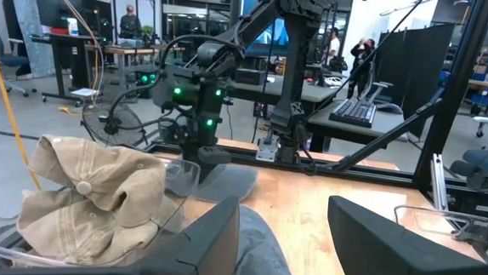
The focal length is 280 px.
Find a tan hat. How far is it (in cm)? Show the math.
Location: (93, 200)
Edges: (28, 190), (168, 218)
Size in the image = sqrt((168 - 28)**2 + (218 - 190)**2) = 143 px
Actual size ~ 17.5 cm
Depth = focal length * actual size / size in the image = 280 * 17.5 / 143 = 34.3 cm
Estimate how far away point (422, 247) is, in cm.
6.3
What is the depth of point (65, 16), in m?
3.699
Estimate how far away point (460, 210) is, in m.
0.735
